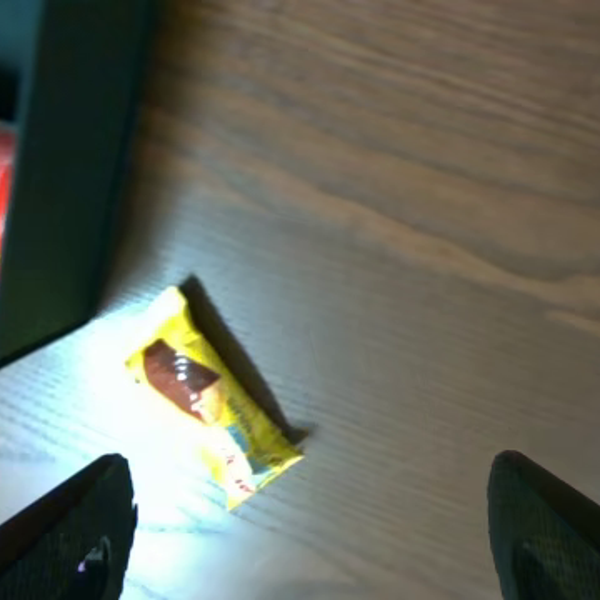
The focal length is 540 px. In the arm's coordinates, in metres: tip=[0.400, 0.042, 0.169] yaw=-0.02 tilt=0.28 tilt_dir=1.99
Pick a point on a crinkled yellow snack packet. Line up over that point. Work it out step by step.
Crinkled yellow snack packet: pixel (177, 367)
Spot straight below the gripper: (349, 304)
Error right in the picture ≈ -0.084 m
Error up in the picture ≈ -0.031 m
Picture right, in the arm's axes = (cos(yaw), sin(yaw)) = (cos(-0.02), sin(-0.02)) = (1.000, -0.020)
Picture up, in the arm's axes = (-sin(yaw), cos(yaw)) = (0.020, 1.000)
Move = error right * picture right + error up * picture up = -0.084 * (1.000, -0.020) + (-0.031) * (0.020, 1.000) = (-0.085, -0.029) m
New position = tip + move = (0.400, 0.042) + (-0.085, -0.029) = (0.315, 0.013) m
Length of the move = sqrt((-0.085)^2 + (-0.029)^2) = 0.090 m
Lined up before moving (within 0.02 m)? 0.090 >= 0.02, so no
